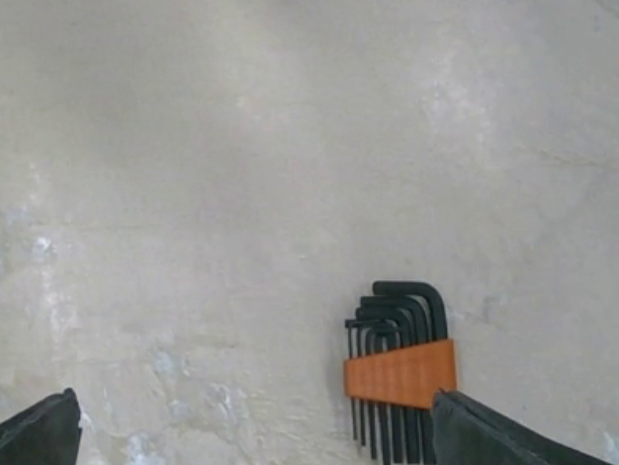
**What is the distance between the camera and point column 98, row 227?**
33.9 cm

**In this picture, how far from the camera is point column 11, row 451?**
10.2 cm

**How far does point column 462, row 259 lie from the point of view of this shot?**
32.5 cm

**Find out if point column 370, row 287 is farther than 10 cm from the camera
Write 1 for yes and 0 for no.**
1

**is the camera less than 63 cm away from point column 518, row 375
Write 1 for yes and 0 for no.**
1

